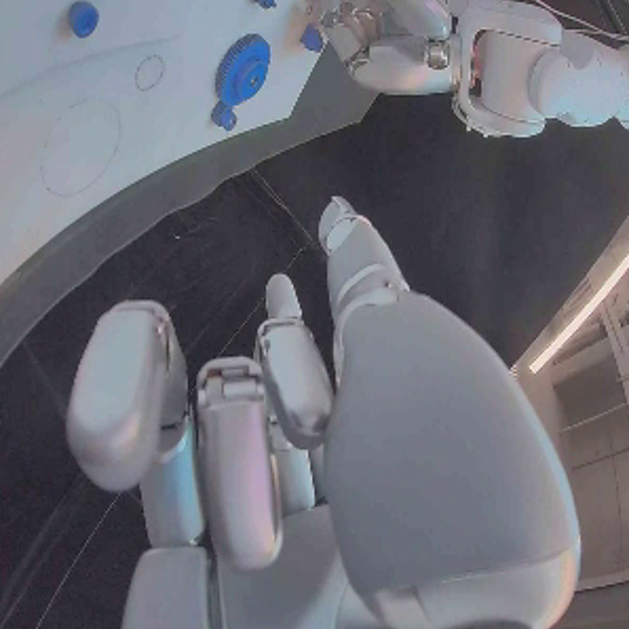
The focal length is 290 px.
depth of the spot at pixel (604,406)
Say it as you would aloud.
one hundred seventy-three centimetres
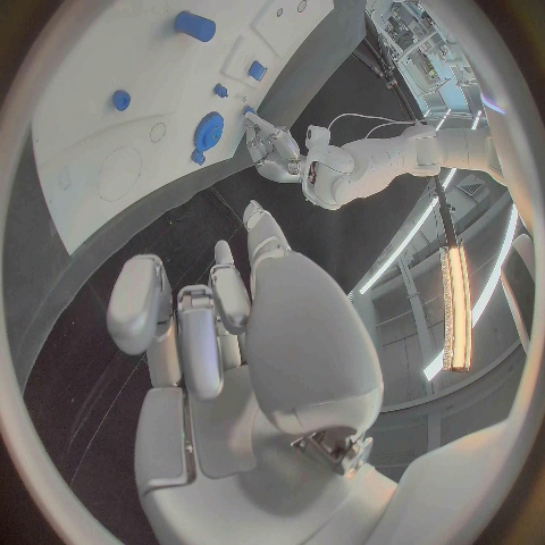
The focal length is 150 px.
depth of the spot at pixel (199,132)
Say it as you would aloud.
nineteen centimetres
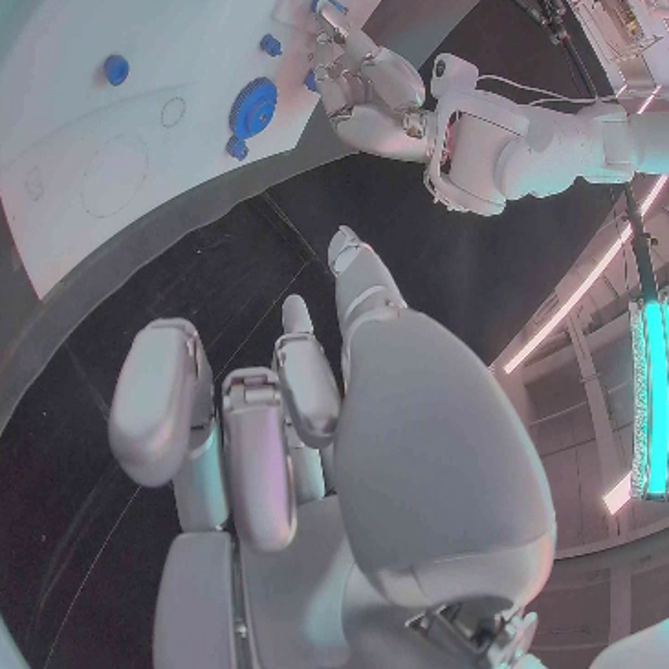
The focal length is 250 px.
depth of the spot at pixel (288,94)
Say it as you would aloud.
twenty-eight centimetres
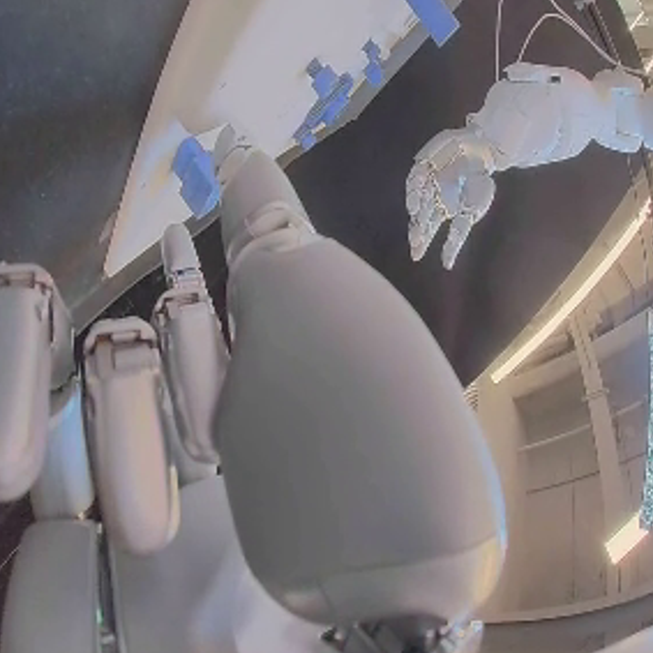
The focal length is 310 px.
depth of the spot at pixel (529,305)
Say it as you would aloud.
one hundred thirty-one centimetres
